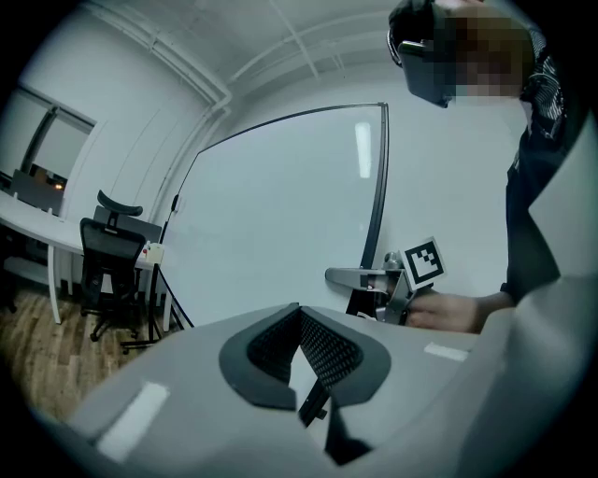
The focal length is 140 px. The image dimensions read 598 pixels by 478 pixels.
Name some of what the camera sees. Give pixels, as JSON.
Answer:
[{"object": "large white-faced whiteboard", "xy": [279, 216]}]

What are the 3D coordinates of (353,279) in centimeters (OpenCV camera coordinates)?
(8.9, 6.7, 21.3)

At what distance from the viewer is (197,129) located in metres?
1.320

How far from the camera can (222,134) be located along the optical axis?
1.626 m

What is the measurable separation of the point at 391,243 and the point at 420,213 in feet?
0.581

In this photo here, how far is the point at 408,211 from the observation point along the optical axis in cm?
48.2

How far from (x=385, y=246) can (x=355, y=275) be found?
1.269ft

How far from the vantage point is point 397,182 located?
527mm

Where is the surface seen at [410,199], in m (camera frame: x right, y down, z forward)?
(0.470, -0.164, 0.486)

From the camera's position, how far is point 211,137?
59.33 inches

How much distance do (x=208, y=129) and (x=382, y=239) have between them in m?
2.345

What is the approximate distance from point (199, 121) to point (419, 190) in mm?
2413

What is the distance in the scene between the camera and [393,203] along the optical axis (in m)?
0.520

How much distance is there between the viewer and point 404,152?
20.96 inches

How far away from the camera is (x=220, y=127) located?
1546 millimetres
